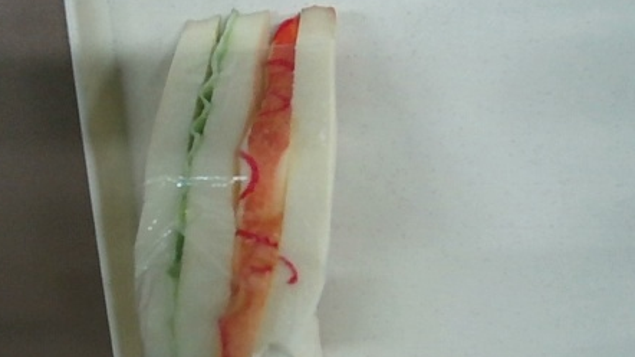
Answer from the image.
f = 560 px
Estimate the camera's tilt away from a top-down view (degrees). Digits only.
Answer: 16
